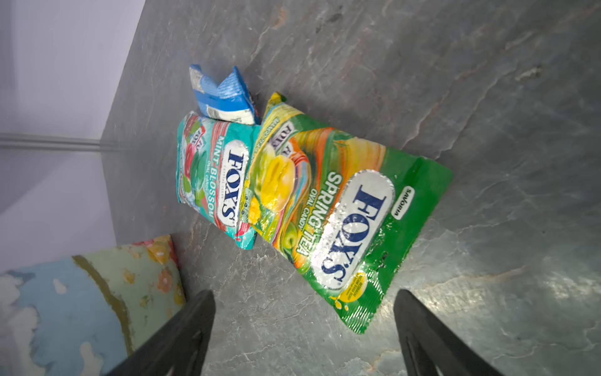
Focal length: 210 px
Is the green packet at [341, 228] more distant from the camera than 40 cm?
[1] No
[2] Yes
[1]
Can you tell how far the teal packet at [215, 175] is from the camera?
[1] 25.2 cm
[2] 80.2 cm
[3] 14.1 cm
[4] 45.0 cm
[1]
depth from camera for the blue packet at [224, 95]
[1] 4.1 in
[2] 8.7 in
[2]
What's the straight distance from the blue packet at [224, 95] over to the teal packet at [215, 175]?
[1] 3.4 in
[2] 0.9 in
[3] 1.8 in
[1]
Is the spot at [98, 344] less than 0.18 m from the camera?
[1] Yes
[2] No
[2]
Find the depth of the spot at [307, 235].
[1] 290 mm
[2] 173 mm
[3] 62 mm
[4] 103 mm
[2]
